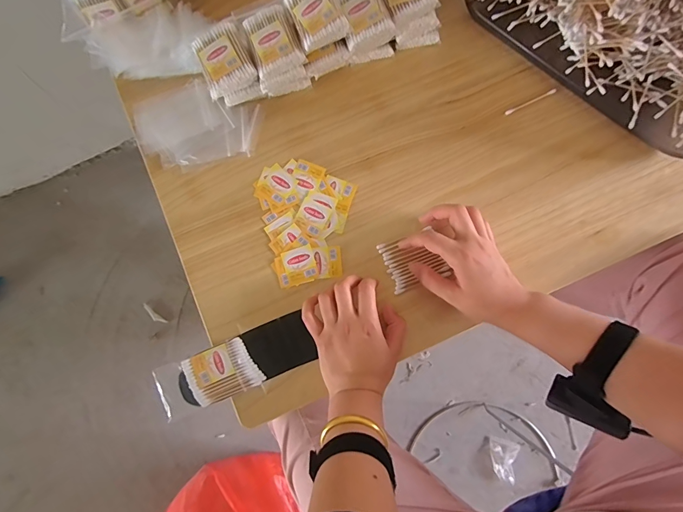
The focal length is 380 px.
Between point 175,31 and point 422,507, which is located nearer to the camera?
point 422,507

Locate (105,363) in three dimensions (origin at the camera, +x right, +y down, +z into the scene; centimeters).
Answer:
(-59.6, 27.1, 95.2)

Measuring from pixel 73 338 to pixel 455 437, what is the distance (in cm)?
98.2

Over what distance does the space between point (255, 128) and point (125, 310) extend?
72.4 centimetres

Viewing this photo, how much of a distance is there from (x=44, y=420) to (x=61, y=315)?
26.0 centimetres

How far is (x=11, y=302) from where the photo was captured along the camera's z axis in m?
0.974

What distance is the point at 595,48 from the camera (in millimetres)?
469

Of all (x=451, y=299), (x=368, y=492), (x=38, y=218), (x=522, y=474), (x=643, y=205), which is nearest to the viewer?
(x=368, y=492)

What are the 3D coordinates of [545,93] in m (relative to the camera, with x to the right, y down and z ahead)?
(0.267, -0.213, 0.494)

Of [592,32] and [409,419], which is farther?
[409,419]

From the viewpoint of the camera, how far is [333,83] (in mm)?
511

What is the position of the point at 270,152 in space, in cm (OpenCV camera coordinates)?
(-9.4, -13.7, 49.8)

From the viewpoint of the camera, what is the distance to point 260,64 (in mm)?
449

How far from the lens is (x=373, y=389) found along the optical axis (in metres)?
0.405

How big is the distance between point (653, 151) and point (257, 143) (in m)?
0.500

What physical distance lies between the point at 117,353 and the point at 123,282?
0.590ft

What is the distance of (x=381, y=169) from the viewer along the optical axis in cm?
48.8

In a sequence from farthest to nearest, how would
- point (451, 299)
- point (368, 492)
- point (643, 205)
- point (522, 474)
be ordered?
point (522, 474) → point (643, 205) → point (451, 299) → point (368, 492)

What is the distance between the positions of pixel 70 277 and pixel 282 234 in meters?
0.806

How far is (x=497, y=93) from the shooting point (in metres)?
0.498

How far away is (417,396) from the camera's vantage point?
36.07 inches

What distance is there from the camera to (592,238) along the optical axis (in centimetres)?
45.6
